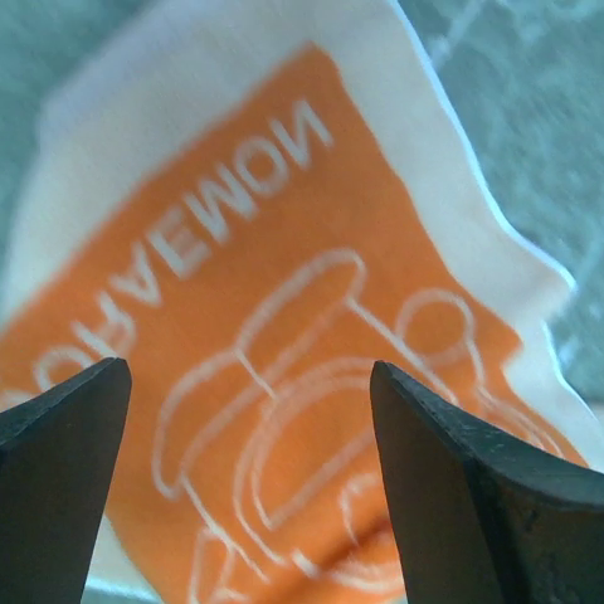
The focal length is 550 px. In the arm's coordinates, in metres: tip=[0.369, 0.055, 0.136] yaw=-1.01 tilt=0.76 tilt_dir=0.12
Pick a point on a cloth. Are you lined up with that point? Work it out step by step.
Cloth: pixel (266, 242)
Spot straight below the gripper: (159, 287)
Gap right in the picture: about 0.057 m
Gap up in the picture: about 0.021 m
Picture right, in the arm's axes = (cos(yaw), sin(yaw)) = (cos(-1.01), sin(-1.01)) = (0.532, -0.847)
Picture up, in the arm's axes = (-sin(yaw), cos(yaw)) = (0.847, 0.532)
Move = gap right * picture right + gap up * picture up = 0.057 * (0.532, -0.847) + 0.021 * (0.847, 0.532) = (0.048, -0.037) m
New position = tip + move = (0.369, 0.055) + (0.048, -0.037) = (0.417, 0.018) m
Distance to move = sqrt(0.048^2 + (-0.037)^2) = 0.061 m
Lined up (within 0.02 m)? 0.061 >= 0.02, so no
